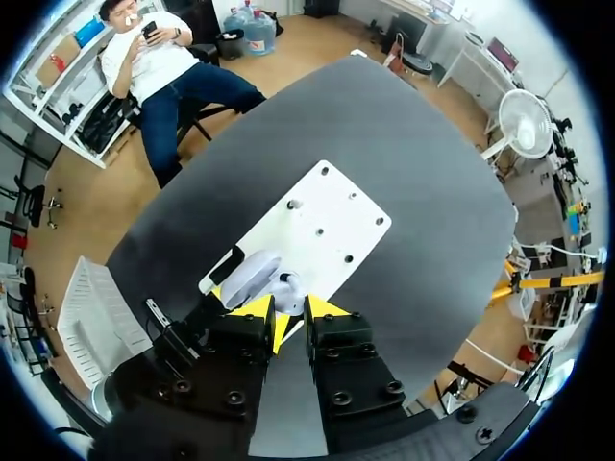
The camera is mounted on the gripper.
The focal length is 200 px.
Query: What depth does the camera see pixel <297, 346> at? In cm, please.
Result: 28.0 cm
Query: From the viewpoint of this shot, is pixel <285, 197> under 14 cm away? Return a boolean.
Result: false
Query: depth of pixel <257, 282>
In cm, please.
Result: 11.6 cm
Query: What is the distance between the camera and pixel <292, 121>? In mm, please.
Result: 357 mm
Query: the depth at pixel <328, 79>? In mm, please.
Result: 385 mm
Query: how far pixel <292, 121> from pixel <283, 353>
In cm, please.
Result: 41.3 cm
